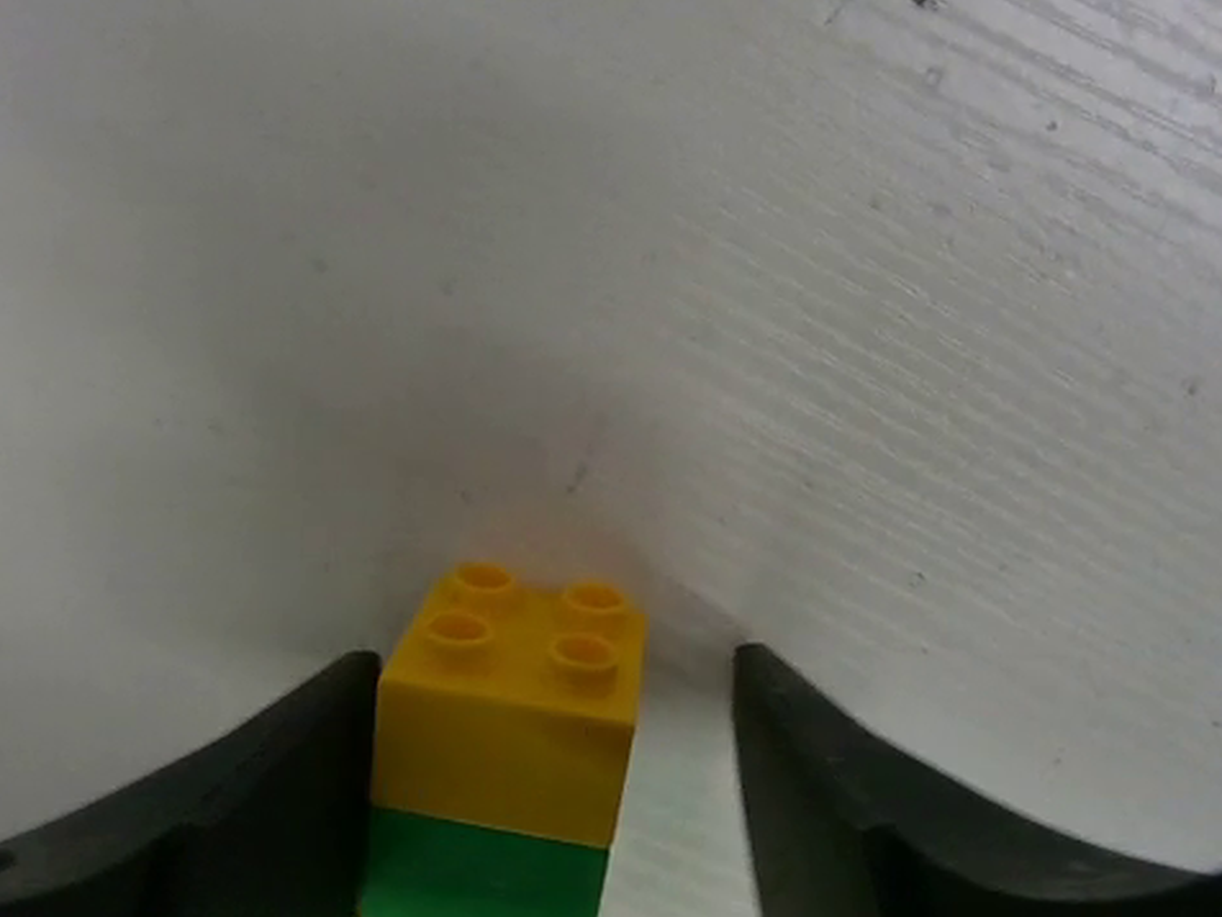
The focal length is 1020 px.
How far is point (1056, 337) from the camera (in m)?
0.130
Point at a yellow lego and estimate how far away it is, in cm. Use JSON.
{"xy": [512, 679], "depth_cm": 12.6}
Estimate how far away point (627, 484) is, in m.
0.143
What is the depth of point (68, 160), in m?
0.133
